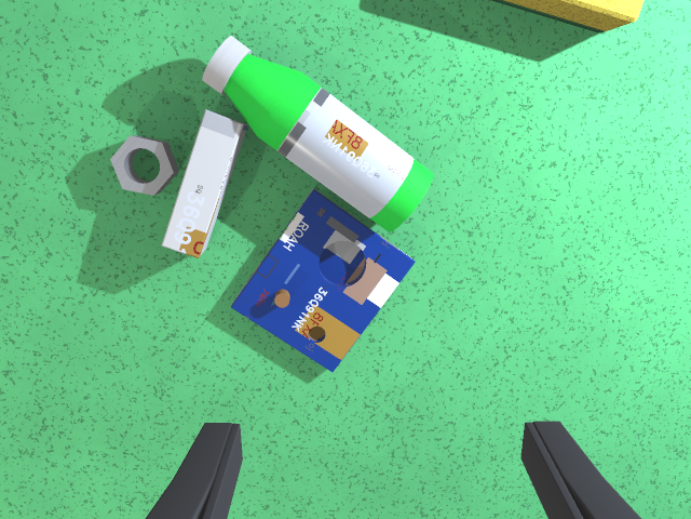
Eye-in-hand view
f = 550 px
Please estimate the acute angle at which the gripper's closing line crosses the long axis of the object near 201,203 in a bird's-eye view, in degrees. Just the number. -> 69
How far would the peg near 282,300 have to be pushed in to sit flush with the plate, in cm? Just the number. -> 1
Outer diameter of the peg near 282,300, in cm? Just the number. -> 1
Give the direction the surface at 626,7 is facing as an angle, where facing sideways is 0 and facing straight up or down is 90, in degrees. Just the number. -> 90
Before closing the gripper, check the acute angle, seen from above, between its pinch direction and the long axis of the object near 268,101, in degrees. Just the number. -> 37
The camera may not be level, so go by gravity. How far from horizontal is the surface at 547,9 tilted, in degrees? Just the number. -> 90
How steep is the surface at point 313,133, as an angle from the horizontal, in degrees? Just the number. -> 5
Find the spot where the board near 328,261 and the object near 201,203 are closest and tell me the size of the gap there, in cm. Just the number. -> 3
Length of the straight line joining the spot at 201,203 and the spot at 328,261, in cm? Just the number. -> 9
